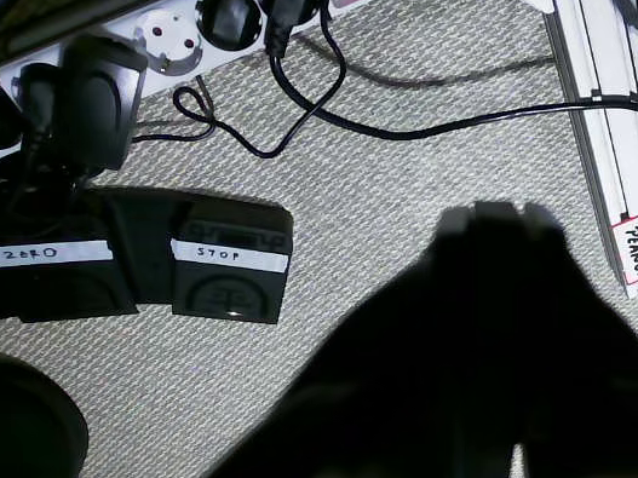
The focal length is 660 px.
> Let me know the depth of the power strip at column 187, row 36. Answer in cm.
42.5
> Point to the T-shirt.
No T-shirt visible.
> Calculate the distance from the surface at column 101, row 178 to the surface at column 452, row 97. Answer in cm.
28.1
